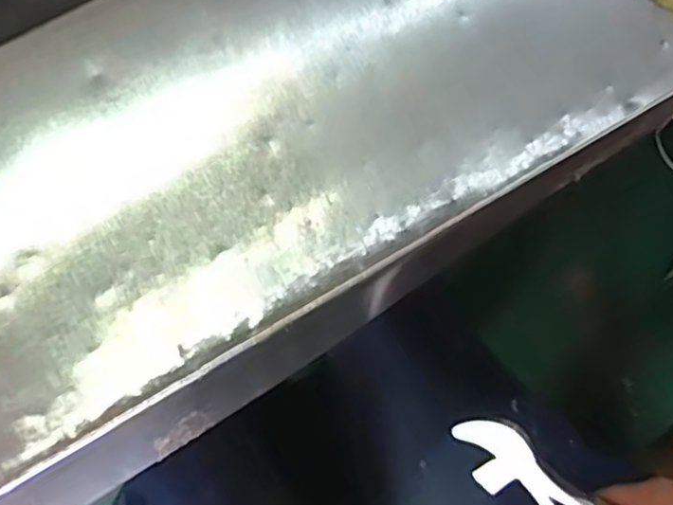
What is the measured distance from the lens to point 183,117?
381mm

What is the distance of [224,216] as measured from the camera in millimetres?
374

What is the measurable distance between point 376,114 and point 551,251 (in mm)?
675

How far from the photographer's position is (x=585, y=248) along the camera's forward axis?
3.221 feet

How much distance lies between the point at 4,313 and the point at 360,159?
0.202m

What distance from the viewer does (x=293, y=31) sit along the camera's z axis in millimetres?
387

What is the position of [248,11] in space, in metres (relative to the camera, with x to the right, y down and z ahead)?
(-0.051, -0.141, 0.388)

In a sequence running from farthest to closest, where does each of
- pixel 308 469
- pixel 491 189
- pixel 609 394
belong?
pixel 609 394 > pixel 308 469 > pixel 491 189

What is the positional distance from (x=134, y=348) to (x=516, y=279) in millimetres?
722

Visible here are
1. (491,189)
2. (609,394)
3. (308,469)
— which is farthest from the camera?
(609,394)

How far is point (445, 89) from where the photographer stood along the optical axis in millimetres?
381

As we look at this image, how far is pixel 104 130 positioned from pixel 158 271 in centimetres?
8.6

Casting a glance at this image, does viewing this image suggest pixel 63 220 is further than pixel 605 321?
No

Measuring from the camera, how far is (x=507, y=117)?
1.235 feet

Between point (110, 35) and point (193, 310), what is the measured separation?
0.551ft

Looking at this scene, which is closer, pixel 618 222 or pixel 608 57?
pixel 608 57

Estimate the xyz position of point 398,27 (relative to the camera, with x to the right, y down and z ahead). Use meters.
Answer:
(0.036, -0.132, 0.388)

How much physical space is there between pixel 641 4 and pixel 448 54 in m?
0.119

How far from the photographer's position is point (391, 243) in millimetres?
367

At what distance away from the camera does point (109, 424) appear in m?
0.348

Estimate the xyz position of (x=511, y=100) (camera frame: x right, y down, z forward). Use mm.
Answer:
(98, -86, 377)

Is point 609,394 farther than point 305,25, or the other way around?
point 609,394

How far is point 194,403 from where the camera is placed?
1.211 feet
